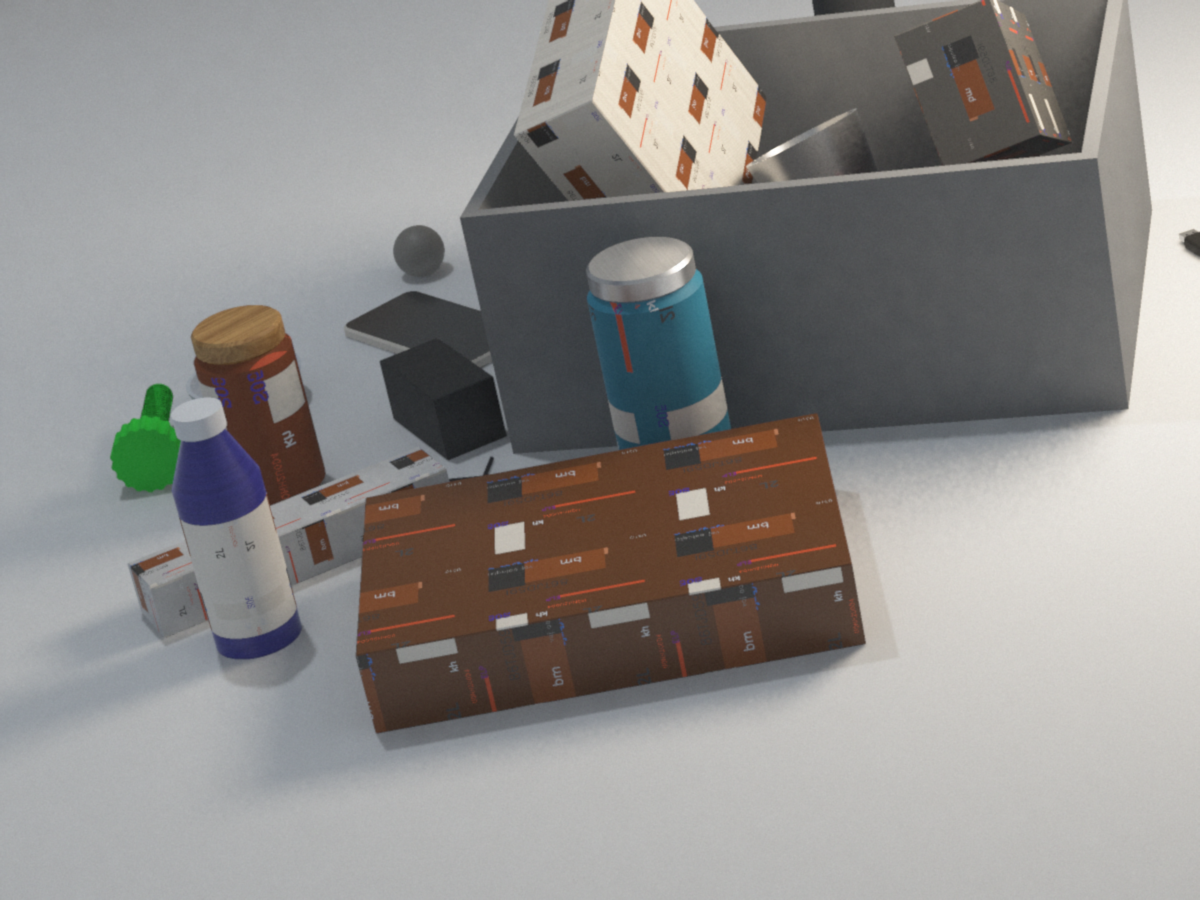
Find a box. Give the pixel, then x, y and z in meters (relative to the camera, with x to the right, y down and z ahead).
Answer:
(603, 574), at (0.002, 0.070, 1.748)

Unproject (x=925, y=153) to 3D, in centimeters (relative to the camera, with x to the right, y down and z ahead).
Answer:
(22.9, -20.9, 217.8)

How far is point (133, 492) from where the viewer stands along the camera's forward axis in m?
2.080

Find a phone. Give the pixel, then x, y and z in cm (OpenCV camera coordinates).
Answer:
(422, 326), at (-12.7, -8.8, 221.4)

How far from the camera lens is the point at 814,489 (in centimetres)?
179.0

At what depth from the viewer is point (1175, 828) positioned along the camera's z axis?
1.521 metres

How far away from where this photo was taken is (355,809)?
5.505 ft

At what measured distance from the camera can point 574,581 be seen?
1.747 m

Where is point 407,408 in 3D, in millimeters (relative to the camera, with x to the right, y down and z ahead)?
(-129, -28, 2067)

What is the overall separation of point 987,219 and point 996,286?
45 mm

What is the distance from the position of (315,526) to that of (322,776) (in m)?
0.240

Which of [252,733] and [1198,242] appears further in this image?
[1198,242]

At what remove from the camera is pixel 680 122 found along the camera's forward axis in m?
2.026

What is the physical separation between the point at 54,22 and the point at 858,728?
166.4 centimetres

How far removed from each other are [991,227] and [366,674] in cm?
47.6

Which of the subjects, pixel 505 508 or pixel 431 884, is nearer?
pixel 431 884

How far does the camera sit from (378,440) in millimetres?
2080

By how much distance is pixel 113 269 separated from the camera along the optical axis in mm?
2447
